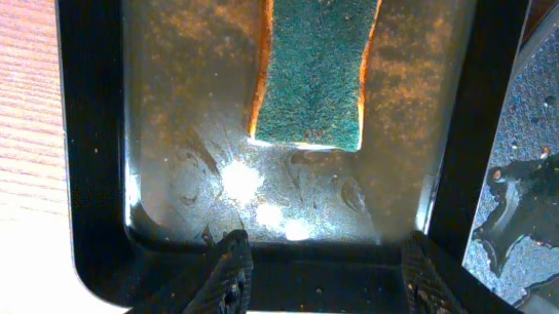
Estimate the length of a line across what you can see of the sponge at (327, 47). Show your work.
Actual size ≈ 4.8 cm
Edges: (262, 40), (368, 53)
Size in the image = sqrt((368 - 262)^2 + (53 - 40)^2) = 107 px
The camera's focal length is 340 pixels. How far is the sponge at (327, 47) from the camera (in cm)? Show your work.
Depth = focal length * actual size / size in the image = 340 * 4.8 / 107 = 15.3 cm
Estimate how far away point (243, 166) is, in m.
0.185
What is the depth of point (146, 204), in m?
0.185
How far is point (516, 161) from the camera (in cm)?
20.1
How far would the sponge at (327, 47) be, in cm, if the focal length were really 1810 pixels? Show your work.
Depth = focal length * actual size / size in the image = 1810 * 4.8 / 107 = 81.2 cm
